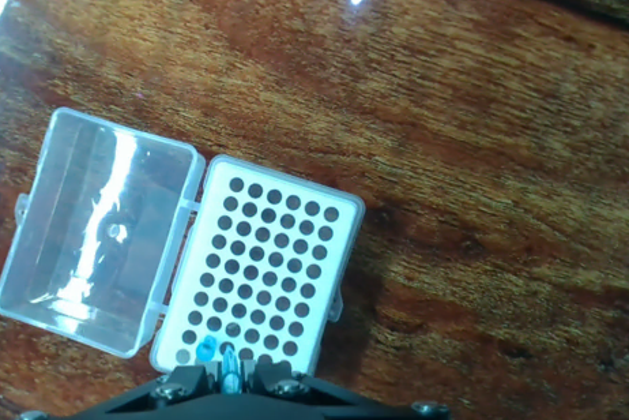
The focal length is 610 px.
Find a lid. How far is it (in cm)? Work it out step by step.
Pixel: (90, 263)
Edges: (70, 337), (131, 130)
Size in pixels = sqrt((131 - 70)^2 + (337 - 130)^2) = 216 px
Real size ≈ 12.8 cm
Distance = focal length * real size / size in pixels = 610 * 12.8 / 216 = 36.1 cm
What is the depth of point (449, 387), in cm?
37.8
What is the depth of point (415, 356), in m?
0.379
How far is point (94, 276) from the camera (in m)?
0.375
